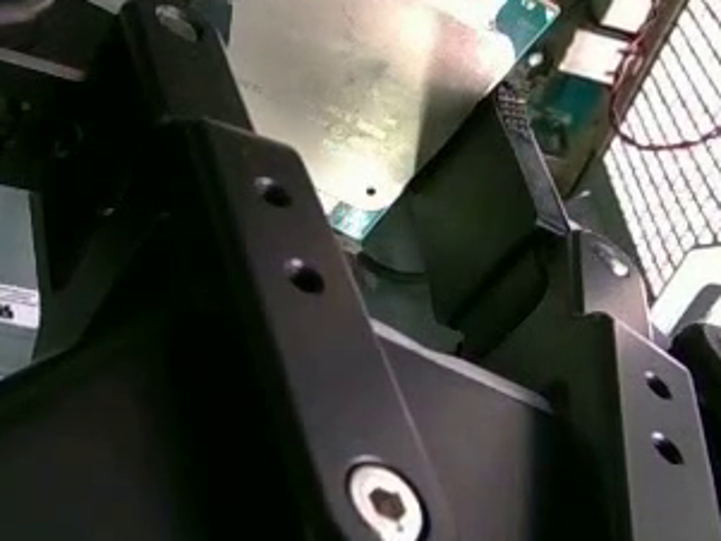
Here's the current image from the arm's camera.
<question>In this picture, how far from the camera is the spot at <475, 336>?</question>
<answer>Approx. 138mm.</answer>
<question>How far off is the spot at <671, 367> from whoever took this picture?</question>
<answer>Approx. 109mm.</answer>
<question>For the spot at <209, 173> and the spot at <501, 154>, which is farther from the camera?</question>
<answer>The spot at <501, 154>.</answer>
